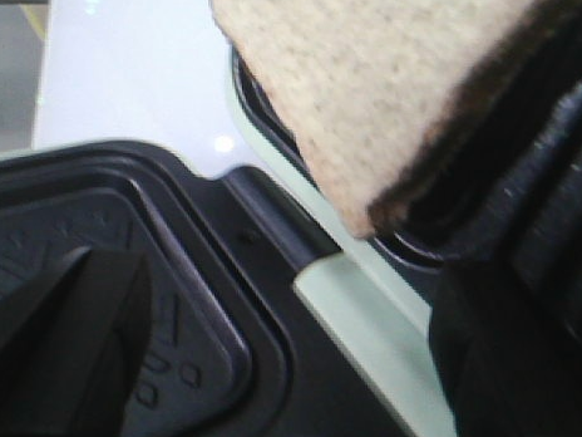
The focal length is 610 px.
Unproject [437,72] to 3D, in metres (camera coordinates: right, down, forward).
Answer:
(0.032, -0.032, 0.133)

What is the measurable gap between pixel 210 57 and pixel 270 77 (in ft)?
0.560

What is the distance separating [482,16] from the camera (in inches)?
4.78

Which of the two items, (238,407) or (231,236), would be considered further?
(231,236)

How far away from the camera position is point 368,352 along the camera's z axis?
16.6 centimetres

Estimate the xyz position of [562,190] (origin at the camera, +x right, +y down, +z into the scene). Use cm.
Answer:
(5.9, -0.6, 13.5)

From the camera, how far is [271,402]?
6.15 inches

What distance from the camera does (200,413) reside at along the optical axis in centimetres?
15.4

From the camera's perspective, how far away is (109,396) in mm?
94

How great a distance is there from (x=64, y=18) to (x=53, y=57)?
4.6 centimetres

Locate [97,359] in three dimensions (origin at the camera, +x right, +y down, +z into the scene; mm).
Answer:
(-26, 19, 87)

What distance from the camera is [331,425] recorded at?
154mm

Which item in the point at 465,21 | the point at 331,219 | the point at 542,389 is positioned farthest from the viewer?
the point at 331,219

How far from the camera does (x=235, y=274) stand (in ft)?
0.606

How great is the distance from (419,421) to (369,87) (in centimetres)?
8.2

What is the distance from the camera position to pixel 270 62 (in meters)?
0.182

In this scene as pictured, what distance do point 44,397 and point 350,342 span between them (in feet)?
0.329

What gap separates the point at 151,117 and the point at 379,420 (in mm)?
300

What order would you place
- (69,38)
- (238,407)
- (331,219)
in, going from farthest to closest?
1. (69,38)
2. (331,219)
3. (238,407)

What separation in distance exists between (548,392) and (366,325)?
92mm

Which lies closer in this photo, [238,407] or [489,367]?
[489,367]

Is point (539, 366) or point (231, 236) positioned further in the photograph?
point (231, 236)

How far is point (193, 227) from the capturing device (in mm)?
198
